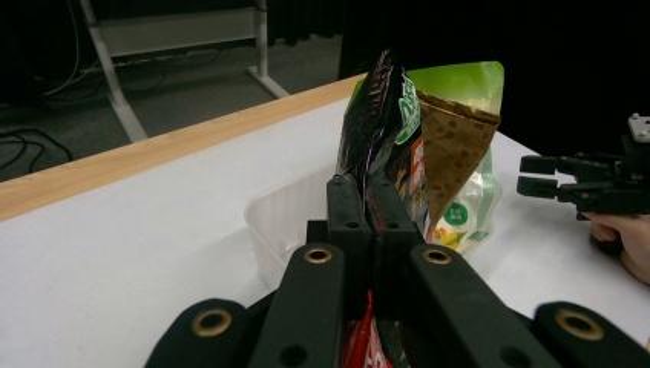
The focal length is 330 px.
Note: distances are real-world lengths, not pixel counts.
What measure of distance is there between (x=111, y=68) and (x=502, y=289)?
164.9cm

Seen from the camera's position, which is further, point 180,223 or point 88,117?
point 88,117

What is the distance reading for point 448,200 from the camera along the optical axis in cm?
26.8

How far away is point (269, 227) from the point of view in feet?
1.048

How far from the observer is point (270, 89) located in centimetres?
177.7

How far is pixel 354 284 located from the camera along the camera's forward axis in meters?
0.080

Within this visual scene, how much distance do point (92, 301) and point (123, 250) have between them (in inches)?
2.11

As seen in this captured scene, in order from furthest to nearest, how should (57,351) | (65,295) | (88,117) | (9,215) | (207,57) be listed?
(207,57) → (88,117) → (9,215) → (65,295) → (57,351)

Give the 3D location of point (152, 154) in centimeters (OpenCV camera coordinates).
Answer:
(-24.1, -4.2, 46.2)

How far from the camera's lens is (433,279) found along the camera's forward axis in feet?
0.211

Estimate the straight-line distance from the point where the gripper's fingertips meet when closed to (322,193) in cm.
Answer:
23.8

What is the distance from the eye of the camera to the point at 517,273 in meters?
0.373

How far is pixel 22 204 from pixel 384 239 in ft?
1.535

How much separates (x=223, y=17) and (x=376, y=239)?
5.911 ft

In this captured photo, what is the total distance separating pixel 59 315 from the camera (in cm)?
28.3

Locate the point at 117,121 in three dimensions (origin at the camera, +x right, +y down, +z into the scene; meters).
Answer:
(-0.948, -0.285, 1.506)

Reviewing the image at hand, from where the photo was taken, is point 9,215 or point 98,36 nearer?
point 9,215

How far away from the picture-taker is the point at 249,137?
485 millimetres

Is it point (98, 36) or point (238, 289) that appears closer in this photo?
point (238, 289)

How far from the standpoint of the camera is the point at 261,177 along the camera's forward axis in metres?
0.431

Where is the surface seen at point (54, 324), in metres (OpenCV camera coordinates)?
(-0.228, 0.118, 0.278)

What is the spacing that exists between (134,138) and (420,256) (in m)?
1.556

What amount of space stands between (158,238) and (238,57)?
76.43 inches

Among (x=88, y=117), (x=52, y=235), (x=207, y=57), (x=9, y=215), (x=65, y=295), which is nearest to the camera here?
(x=65, y=295)

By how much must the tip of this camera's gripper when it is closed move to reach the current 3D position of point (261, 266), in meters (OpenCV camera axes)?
(-0.068, 0.067, 0.190)

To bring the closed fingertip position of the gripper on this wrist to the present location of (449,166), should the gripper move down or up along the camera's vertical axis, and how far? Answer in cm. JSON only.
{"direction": "up", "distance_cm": 2.1}

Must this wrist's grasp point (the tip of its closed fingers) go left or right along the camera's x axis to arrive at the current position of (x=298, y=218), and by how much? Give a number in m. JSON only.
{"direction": "left", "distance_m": 0.038}
